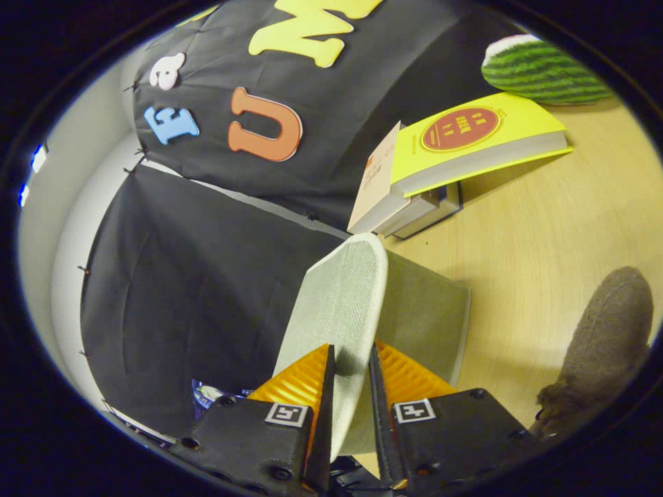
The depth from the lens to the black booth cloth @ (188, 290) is 98.6 cm.
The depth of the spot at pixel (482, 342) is 18.8 cm.
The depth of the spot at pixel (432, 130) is 30.6 cm.
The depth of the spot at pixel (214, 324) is 99.3 cm.
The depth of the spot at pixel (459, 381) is 18.4 cm.
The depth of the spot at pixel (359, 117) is 53.5 cm.
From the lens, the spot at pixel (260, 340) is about 102.5 cm away.
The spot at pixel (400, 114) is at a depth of 47.9 cm.
